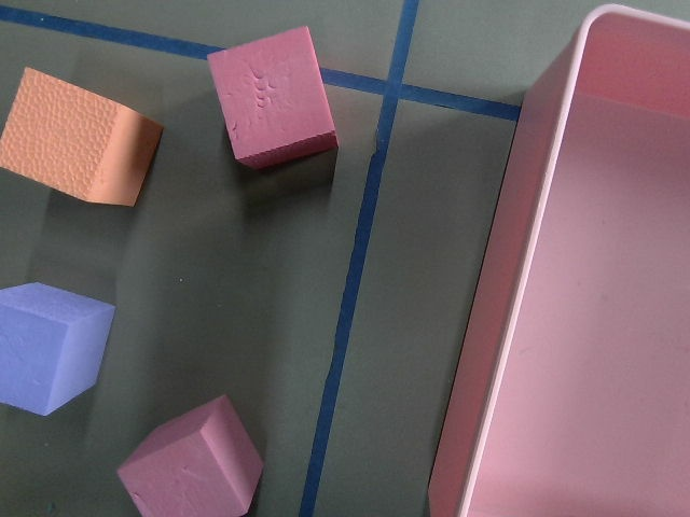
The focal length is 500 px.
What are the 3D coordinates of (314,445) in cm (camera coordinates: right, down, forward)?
(-2.3, 13.5, 35.8)

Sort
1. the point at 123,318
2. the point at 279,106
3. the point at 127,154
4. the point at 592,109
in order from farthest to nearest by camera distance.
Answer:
the point at 123,318, the point at 592,109, the point at 127,154, the point at 279,106

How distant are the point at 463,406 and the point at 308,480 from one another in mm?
133

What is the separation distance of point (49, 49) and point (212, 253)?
18.0cm

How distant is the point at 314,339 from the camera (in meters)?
0.352

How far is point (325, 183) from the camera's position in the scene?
13.52 inches

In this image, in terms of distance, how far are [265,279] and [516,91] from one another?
0.214 metres

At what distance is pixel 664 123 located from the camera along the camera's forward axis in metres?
0.332

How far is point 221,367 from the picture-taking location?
35.5cm

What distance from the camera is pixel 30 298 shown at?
31.7 cm

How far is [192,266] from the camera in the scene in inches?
13.79

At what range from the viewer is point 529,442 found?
351mm

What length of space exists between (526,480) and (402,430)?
95 mm

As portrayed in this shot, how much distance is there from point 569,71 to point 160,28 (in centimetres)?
26.3

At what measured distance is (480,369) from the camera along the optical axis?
28.2cm

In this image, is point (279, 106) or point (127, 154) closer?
point (279, 106)

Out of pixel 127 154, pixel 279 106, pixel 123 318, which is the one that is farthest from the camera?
pixel 123 318

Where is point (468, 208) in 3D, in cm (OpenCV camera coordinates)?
(8.4, -3.3, 34.2)

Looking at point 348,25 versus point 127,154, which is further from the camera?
point 348,25

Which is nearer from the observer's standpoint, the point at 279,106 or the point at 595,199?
the point at 279,106

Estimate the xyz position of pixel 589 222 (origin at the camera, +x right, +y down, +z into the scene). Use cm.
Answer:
(16.5, -2.3, 33.8)

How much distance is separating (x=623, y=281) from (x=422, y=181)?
15.4 centimetres

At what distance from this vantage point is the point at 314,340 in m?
0.352
